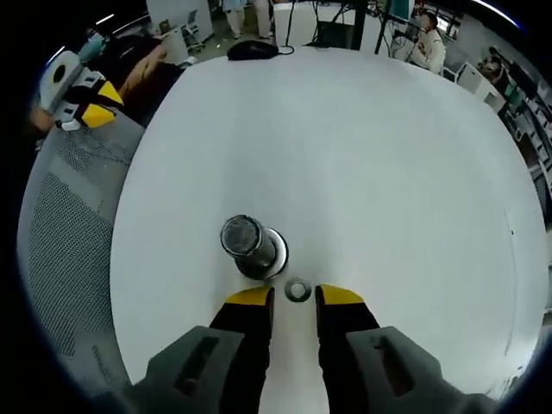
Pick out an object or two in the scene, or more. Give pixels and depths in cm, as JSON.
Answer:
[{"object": "small metal washer", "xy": [298, 290], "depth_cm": 12.3}, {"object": "thick metal stud", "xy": [242, 236], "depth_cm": 7.1}, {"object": "white table", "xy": [362, 155], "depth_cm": 16.7}]

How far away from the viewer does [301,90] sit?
214 mm

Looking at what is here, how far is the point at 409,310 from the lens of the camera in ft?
0.358

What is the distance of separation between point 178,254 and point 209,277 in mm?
36

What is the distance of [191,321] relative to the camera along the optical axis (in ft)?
0.366

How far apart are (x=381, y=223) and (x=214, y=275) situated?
0.143 meters

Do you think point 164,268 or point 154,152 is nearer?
point 164,268

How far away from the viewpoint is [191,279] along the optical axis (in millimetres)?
126

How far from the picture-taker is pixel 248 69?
25.4 cm

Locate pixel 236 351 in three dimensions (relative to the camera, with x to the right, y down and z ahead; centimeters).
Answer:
(-1.9, 5.4, 5.0)

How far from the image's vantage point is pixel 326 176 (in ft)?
0.519

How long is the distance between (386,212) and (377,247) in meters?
0.034

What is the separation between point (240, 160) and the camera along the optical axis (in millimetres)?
168

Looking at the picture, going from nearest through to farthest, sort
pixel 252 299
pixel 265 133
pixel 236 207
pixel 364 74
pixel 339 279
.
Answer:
pixel 252 299 < pixel 339 279 < pixel 236 207 < pixel 265 133 < pixel 364 74

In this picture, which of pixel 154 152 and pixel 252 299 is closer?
pixel 252 299

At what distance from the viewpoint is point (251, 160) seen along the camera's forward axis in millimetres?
167

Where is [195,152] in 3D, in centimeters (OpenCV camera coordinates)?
(-10.2, -6.0, 17.6)

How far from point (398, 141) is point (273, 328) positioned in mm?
226
